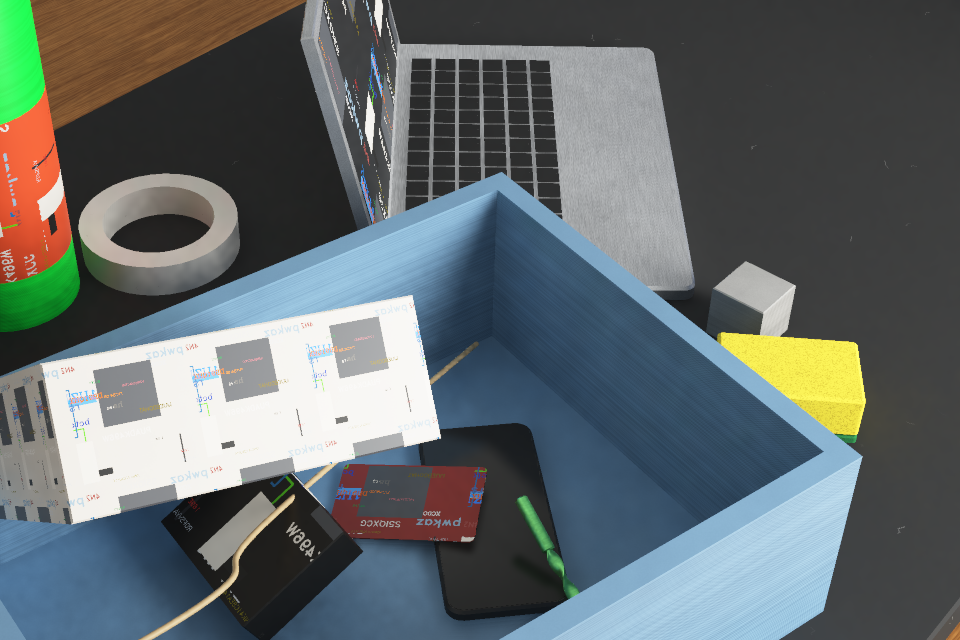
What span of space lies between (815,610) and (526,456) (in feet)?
0.622

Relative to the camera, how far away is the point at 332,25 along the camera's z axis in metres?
1.006

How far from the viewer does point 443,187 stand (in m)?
1.147

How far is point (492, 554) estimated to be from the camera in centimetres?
88.4

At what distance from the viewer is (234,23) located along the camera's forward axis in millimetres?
2762

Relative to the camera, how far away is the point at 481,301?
1.012 m

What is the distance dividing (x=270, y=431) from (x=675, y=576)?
0.675ft

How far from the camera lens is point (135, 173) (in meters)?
1.173

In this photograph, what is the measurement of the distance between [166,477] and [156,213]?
20.15 inches

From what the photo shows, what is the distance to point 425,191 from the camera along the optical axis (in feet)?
3.748

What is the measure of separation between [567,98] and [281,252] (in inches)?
10.97

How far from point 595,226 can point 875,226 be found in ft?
0.674

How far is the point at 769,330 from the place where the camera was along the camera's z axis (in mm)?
1028

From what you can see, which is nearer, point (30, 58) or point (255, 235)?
point (30, 58)

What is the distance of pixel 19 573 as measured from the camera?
87.6cm

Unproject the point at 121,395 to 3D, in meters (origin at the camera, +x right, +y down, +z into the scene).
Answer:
(-0.146, 0.031, 0.648)

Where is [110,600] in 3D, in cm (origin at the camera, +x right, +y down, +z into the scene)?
(-20.1, 15.2, 86.3)

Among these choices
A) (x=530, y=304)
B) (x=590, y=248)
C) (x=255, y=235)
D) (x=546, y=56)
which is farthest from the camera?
(x=546, y=56)

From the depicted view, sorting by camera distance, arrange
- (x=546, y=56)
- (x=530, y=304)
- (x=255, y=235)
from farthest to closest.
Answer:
(x=546, y=56) > (x=255, y=235) > (x=530, y=304)

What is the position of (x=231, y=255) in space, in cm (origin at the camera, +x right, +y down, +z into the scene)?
(-17.0, -4.4, 109.0)

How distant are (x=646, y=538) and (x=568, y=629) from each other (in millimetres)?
207

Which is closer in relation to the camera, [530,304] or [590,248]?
[590,248]
